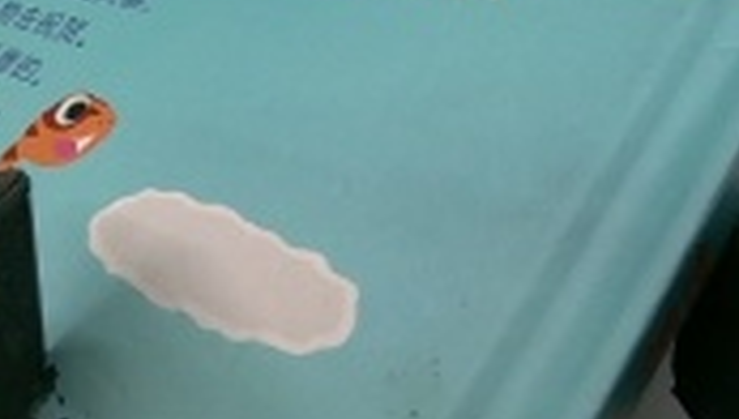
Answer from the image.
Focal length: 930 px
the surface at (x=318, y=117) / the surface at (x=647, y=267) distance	38 mm
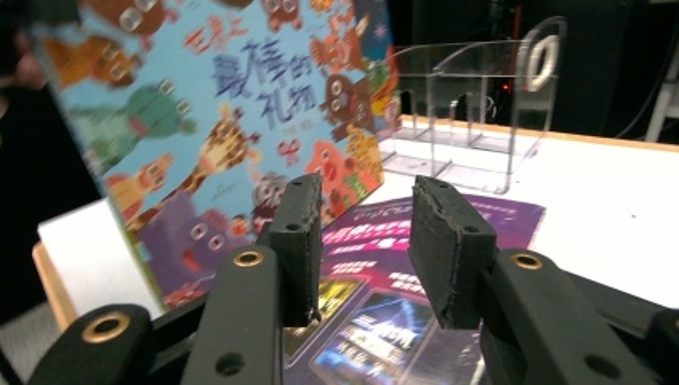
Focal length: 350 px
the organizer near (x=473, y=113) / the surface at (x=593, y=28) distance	1375 mm
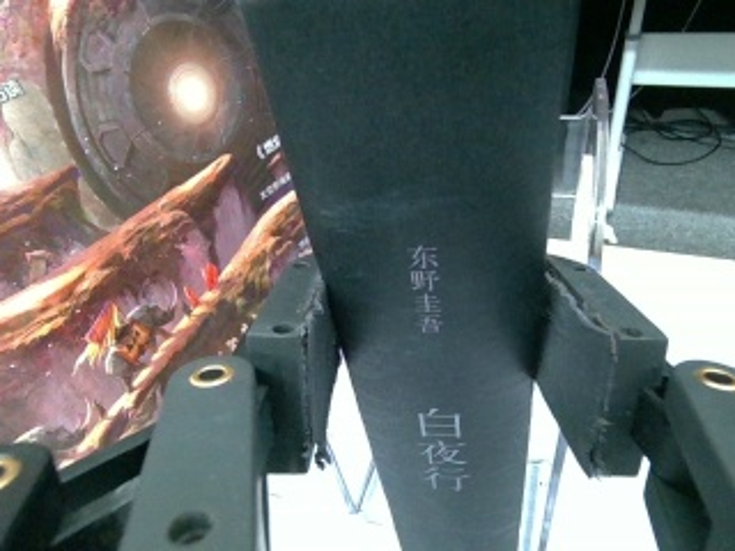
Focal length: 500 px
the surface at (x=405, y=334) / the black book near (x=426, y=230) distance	21 mm
